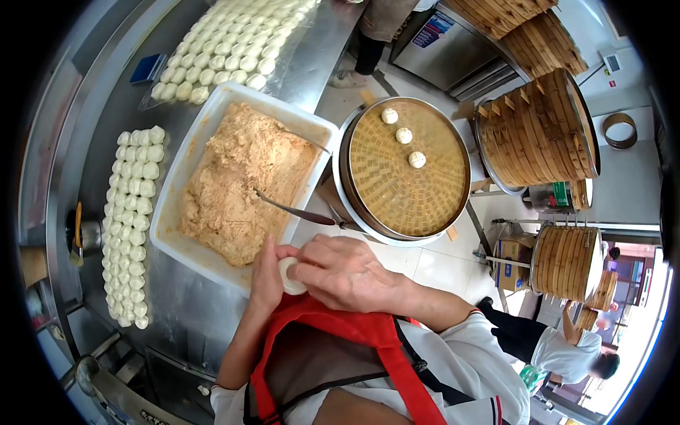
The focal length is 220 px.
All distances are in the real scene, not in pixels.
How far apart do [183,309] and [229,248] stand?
26.0 cm

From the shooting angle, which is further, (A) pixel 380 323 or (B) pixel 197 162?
(B) pixel 197 162

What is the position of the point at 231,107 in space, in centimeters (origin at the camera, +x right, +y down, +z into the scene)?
(-23.0, -21.5, 35.2)

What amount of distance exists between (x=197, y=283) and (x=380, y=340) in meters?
0.444

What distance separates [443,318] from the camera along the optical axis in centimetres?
27.6

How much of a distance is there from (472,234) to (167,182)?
6.337 ft

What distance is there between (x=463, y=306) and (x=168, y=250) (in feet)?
1.790

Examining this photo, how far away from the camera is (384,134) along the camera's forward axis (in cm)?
68.4

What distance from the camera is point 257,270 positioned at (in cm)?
25.4

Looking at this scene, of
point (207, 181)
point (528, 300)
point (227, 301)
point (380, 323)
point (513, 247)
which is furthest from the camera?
point (528, 300)

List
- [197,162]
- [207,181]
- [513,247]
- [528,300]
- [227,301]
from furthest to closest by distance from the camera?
1. [528,300]
2. [513,247]
3. [227,301]
4. [197,162]
5. [207,181]

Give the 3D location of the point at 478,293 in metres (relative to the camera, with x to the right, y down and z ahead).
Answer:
(1.226, 0.734, 1.653)

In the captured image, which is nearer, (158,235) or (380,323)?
(380,323)

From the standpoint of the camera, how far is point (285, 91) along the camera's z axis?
468mm

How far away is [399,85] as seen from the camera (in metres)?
1.377

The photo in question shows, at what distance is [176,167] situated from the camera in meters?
0.309

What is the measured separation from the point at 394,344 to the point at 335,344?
0.260 feet

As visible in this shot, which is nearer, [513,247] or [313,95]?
[313,95]

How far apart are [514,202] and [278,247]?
2.386 metres

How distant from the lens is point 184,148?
0.314 metres

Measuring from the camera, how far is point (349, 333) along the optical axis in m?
0.234

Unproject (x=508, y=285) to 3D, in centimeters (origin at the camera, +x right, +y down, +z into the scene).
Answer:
(129.3, 56.2, 131.1)

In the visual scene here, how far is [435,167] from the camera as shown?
74.0 centimetres
